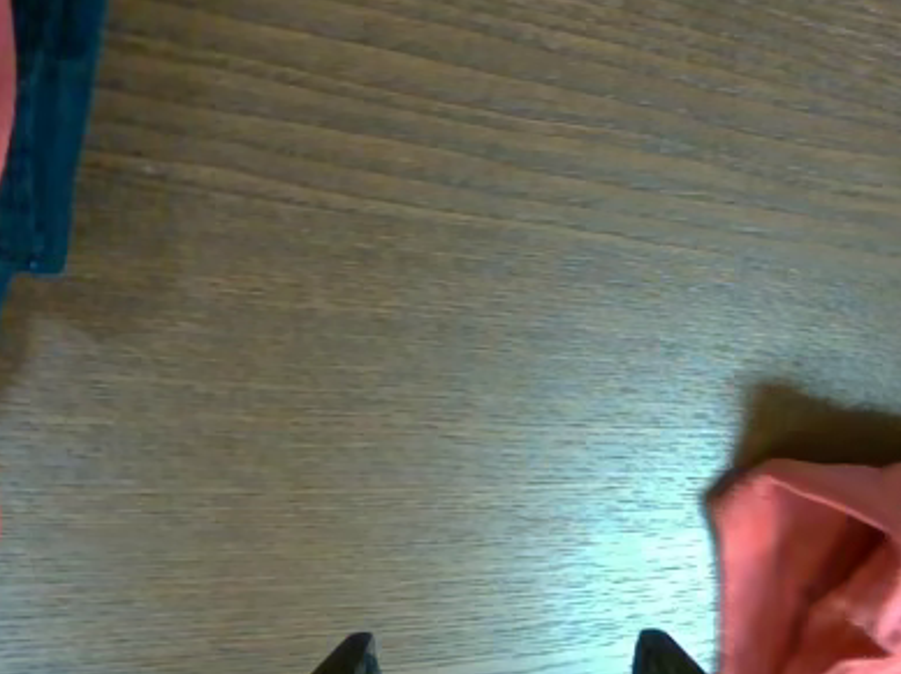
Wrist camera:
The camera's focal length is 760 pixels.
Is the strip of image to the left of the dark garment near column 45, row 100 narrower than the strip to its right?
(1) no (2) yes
(2) yes

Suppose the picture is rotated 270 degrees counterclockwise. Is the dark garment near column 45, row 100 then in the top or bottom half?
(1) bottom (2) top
(2) top

